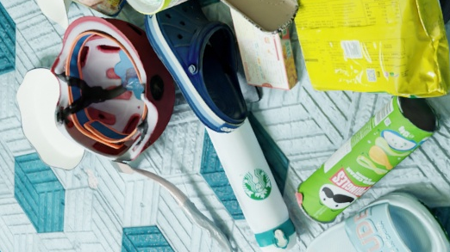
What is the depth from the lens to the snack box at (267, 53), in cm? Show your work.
Opposite edges: (229, 8), (292, 87)
Physical size parallel to the image plane ≈ 14.5 cm
Size in the image = sqrt((292 - 229)^2 + (87 - 8)^2) = 101 px
Focal length ≈ 790 px
Distance = focal length * physical size / size in the image = 790 * 14.5 / 101 = 113.4 cm
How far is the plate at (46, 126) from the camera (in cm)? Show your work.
Opposite edges: (28, 70), (66, 170)
Physical size parallel to the image plane ≈ 20.5 cm
Size in the image = sqrt((66 - 28)^2 + (170 - 70)^2) = 107 px
Distance = focal length * physical size / size in the image = 790 * 20.5 / 107 = 151.4 cm
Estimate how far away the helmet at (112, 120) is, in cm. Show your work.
Opposite edges: (113, 18), (113, 157)
Physical size parallel to the image plane ≈ 22.8 cm
Size in the image = 157 - 18 = 139 px
Distance = focal length * physical size / size in the image = 790 * 22.8 / 139 = 129.6 cm
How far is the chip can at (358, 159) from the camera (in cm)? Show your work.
Opposite edges: (305, 213), (428, 102)
Physical size parallel to the image plane ≈ 22.1 cm
Size in the image = sqrt((428 - 305)^2 + (213 - 102)^2) = 166 px
Distance = focal length * physical size / size in the image = 790 * 22.1 / 166 = 105.2 cm
